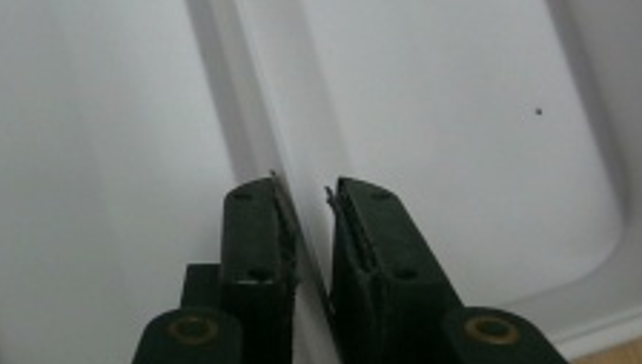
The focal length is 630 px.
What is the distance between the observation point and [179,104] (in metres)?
0.192

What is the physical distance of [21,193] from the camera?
0.581 ft

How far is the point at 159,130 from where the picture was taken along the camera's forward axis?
188 millimetres

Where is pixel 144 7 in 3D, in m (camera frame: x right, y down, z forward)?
(-0.057, -0.056, 0.195)

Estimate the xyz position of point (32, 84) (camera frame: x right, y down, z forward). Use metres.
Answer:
(-0.089, -0.030, 0.185)

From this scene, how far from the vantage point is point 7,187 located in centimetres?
17.7

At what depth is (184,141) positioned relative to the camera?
18.8cm

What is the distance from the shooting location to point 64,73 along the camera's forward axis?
0.615 feet

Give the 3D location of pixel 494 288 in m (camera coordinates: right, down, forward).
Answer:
(0.049, 0.030, 0.183)

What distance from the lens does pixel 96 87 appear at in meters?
0.189

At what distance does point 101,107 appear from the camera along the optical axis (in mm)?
188

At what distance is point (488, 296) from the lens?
18.2 cm
